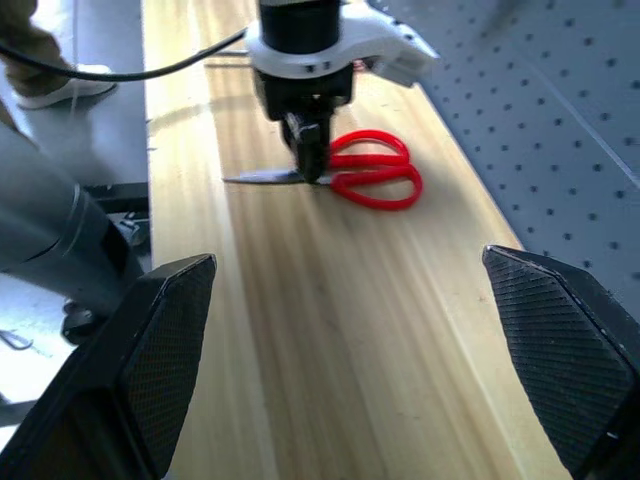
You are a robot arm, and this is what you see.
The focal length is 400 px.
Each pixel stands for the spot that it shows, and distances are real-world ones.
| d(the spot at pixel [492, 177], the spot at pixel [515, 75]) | 8.8 centimeters |
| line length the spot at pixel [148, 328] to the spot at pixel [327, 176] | 27.7 centimeters |
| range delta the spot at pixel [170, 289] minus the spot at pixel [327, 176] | -25.7 centimeters |
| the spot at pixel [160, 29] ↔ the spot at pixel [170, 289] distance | 41.5 centimeters |
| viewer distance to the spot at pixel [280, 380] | 22.4 centimeters |
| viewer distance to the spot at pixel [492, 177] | 36.3 centimeters |
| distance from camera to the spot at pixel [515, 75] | 32.6 centimeters |
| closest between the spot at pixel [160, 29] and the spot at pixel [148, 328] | The spot at pixel [148, 328] |
